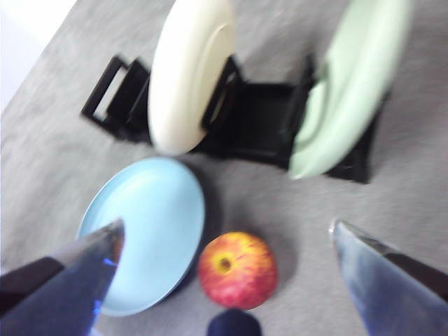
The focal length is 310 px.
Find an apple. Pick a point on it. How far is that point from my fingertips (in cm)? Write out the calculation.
Where the fingertips would meet: at (229, 227), depth: about 13.4 cm
Apple: at (237, 269), depth: about 27.8 cm
Forward = object depth - fingertip depth = 27.8 - 13.4 = 14.4 cm
Right of the fingertips: about 0.7 cm
Down from the fingertips: about 6.4 cm
Straight-line distance = sqrt(forward^2 + right^2 + down^2) = sqrt(14.4^2 + 0.7^2 + 6.4^2) = 15.8 cm
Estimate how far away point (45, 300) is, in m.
0.082
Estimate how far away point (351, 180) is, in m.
0.336
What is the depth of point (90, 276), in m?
0.103
